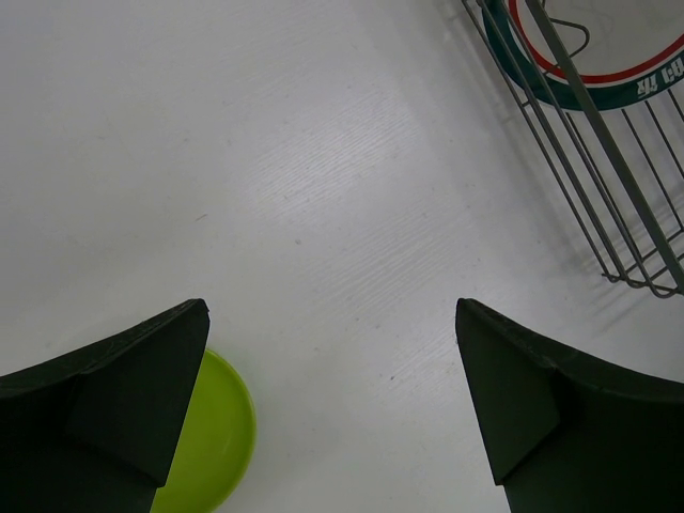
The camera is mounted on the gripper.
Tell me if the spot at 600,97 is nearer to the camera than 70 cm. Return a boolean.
true

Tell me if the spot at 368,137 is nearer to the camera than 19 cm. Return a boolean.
false

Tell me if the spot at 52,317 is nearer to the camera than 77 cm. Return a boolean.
true

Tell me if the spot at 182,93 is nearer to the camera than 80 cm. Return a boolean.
true

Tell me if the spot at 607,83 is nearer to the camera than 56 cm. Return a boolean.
true

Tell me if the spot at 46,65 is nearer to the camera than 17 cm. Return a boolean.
false

